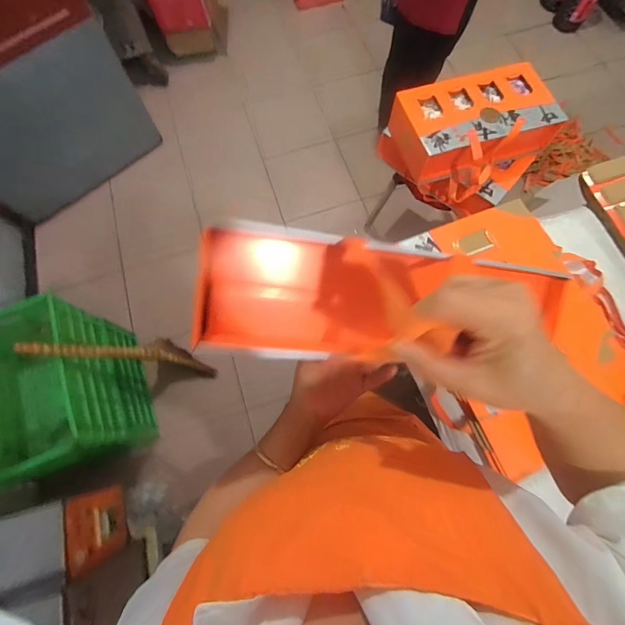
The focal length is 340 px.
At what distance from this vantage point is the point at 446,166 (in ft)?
3.278

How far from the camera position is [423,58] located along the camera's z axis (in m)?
1.389

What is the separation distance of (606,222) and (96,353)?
4.807 ft

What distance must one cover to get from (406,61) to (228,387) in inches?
59.98

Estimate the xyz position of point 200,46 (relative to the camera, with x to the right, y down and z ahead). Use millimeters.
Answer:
(-608, -1440, 1853)

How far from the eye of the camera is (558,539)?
8.07 inches

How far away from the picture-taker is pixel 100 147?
1612 mm

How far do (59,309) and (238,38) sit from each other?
1.967 m

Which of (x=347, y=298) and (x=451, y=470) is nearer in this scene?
(x=451, y=470)

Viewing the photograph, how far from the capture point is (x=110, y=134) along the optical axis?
1.617 m

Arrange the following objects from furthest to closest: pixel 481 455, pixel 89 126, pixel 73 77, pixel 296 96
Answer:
pixel 296 96
pixel 89 126
pixel 73 77
pixel 481 455

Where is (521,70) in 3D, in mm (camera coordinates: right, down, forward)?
(634, -734, 1035)

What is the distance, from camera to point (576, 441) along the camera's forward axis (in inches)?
10.30

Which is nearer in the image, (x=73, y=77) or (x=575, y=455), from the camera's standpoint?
(x=575, y=455)

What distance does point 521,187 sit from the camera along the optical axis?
161.2cm

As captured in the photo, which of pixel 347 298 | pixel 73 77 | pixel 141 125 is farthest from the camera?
pixel 141 125

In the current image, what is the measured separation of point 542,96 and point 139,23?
1.869 metres

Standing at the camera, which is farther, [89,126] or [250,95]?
[250,95]

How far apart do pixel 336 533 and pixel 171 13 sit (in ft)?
7.727

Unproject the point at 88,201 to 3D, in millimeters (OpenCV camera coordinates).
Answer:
(-1114, -554, 1702)

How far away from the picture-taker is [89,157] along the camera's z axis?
161.1cm

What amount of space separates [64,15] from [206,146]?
0.690 m

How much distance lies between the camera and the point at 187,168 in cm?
175.8
